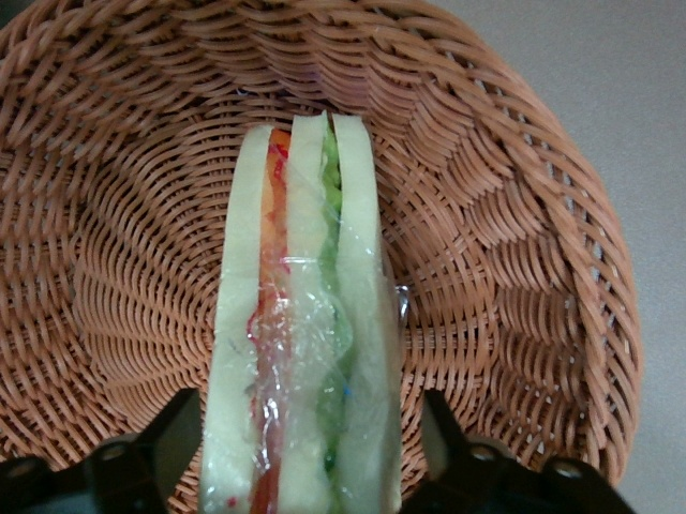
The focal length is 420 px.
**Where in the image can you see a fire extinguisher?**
This image doesn't seem to have a fire extinguisher in it.

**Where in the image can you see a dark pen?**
This image doesn't seem to have a dark pen in it.

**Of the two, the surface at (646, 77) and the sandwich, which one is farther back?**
Between the surface at (646, 77) and the sandwich, the greater distance from the camera belongs to the surface at (646, 77).

